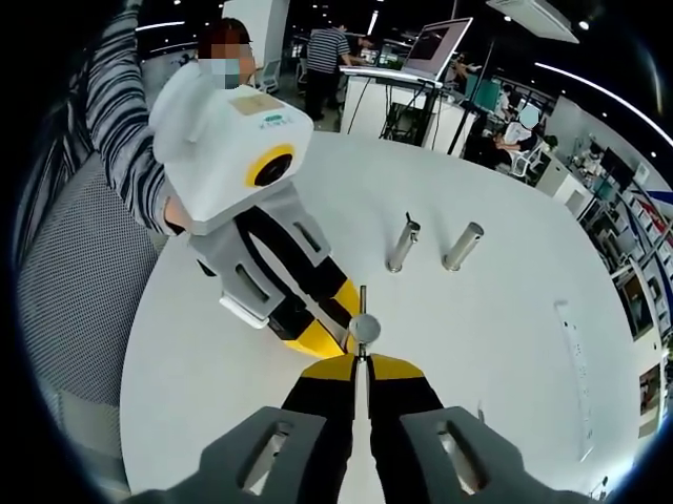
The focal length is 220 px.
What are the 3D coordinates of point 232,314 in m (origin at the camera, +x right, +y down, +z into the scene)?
(-0.107, 0.053, 0.178)

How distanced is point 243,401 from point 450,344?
19.3cm

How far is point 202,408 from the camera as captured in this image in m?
0.117

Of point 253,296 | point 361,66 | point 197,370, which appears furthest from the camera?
point 361,66

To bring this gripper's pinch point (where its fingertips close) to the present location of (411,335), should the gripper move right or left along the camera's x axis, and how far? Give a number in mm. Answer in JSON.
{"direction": "right", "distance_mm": 53}

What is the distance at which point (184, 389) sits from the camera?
12.3cm

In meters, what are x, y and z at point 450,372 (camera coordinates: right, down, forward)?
(0.093, 0.108, 0.172)

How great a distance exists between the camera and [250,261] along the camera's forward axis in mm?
120

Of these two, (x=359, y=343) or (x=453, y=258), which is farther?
(x=453, y=258)

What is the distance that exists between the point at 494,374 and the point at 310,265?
21.3 cm

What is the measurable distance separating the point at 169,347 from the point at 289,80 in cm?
461.8

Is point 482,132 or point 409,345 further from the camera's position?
point 482,132

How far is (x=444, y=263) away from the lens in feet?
0.835

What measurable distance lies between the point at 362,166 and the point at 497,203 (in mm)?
301

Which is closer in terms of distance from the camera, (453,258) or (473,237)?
(473,237)

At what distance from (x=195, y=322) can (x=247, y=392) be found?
0.082 m

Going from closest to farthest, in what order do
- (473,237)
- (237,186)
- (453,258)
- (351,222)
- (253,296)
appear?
1. (237,186)
2. (253,296)
3. (473,237)
4. (453,258)
5. (351,222)

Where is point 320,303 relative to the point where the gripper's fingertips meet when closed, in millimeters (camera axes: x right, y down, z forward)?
(-26, -27, 33)

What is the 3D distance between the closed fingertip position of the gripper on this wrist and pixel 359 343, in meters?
0.013

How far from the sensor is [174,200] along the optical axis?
89 mm

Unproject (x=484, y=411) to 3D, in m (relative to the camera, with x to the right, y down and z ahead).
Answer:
(0.129, 0.149, 0.146)

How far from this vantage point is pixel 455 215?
0.326 meters

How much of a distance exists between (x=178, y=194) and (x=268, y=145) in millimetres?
51

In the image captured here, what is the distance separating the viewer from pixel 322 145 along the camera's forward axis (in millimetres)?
409

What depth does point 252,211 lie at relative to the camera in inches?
5.11

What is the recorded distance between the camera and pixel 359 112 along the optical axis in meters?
1.624

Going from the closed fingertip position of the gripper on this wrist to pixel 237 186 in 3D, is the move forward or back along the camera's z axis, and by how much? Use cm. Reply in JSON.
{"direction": "back", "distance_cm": 4.0}
